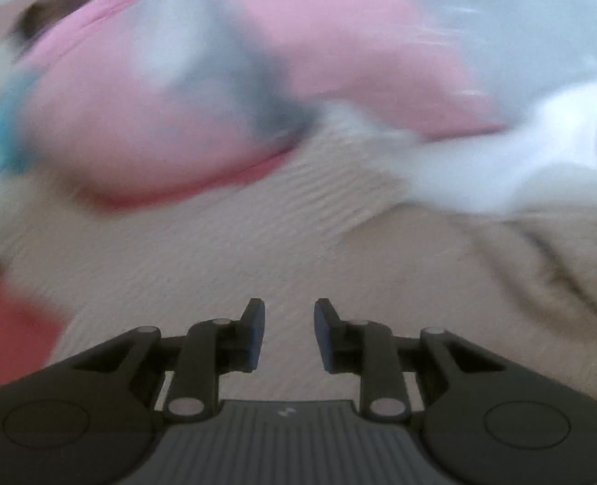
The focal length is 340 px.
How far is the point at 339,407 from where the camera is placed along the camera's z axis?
0.062 meters

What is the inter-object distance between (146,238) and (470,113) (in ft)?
0.991

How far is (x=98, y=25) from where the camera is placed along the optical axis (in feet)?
1.005

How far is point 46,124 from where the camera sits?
0.333 m

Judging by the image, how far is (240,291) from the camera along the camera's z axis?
0.249 metres

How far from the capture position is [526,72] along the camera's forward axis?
0.178 meters

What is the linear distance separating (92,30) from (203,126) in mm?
211

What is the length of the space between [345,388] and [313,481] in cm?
14.8

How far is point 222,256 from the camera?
277 millimetres

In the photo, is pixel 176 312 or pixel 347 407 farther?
pixel 176 312

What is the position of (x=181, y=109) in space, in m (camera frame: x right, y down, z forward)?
(-0.119, -0.135, 0.318)

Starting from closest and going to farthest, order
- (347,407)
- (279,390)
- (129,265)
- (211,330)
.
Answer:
(347,407), (211,330), (279,390), (129,265)

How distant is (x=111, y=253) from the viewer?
0.994ft

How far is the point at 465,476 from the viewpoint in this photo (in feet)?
0.127

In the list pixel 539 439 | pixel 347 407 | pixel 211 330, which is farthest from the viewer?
pixel 211 330

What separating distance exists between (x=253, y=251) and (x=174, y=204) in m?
0.128

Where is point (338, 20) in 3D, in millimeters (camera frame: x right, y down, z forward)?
(32, -170, 223)

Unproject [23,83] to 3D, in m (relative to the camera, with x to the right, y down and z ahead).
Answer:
(-0.388, -0.225, 0.330)

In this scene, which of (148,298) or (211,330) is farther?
(148,298)

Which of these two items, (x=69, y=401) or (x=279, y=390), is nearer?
(x=69, y=401)

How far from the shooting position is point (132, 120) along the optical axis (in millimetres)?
319

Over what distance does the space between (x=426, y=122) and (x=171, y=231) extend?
244 mm

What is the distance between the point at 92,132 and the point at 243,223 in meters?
0.216
